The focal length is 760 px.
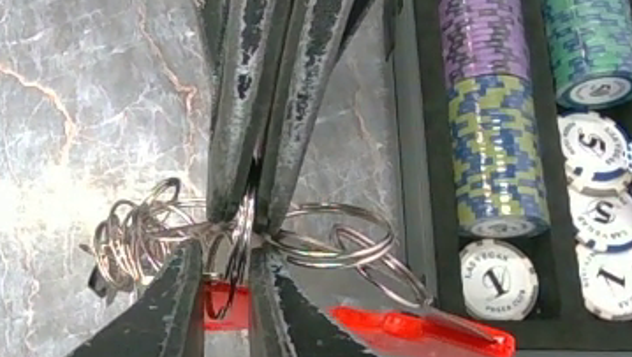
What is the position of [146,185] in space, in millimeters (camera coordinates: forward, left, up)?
(383, 87, -4)

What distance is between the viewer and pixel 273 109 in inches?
4.86

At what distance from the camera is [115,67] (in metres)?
0.40

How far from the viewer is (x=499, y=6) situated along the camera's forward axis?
1.195 ft

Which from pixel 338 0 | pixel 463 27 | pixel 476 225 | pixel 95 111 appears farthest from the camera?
pixel 95 111

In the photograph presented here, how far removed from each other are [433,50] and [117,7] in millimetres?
174

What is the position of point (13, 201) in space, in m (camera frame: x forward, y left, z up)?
(0.371, 0.154, -0.012)

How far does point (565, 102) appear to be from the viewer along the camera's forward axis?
379 mm

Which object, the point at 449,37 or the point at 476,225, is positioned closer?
the point at 476,225

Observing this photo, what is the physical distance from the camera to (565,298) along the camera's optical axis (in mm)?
337

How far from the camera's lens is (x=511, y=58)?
0.35 meters

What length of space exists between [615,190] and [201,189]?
19.7cm

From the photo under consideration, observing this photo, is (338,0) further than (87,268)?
No

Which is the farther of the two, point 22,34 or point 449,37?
point 22,34

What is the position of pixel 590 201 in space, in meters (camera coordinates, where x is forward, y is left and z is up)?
(0.365, -0.125, -0.010)

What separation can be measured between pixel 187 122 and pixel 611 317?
22.2 centimetres

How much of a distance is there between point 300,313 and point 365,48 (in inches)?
13.02

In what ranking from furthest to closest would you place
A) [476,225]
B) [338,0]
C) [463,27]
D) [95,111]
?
1. [95,111]
2. [463,27]
3. [476,225]
4. [338,0]

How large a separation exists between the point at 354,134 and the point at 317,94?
0.28 m

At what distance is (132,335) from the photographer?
3.77 inches

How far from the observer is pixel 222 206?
0.13 m

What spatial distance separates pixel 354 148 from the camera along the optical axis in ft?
1.33

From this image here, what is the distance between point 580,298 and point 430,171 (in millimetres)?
83
